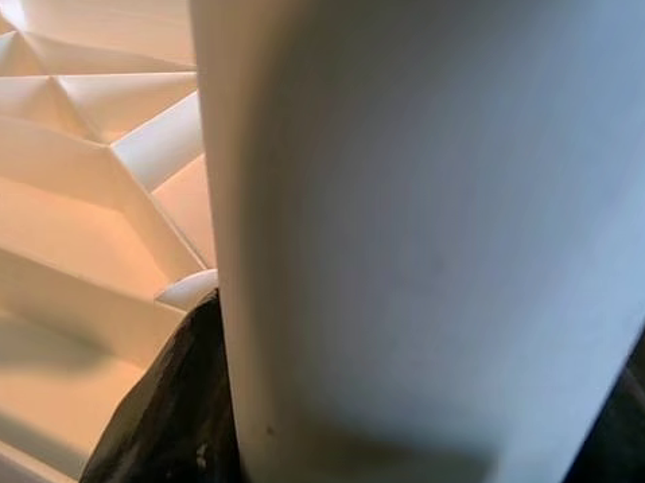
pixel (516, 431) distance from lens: 5 centimeters
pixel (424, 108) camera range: 5 centimeters
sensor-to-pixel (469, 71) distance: 4 centimeters
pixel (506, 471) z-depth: 5 centimeters
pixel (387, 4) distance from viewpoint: 4 centimeters
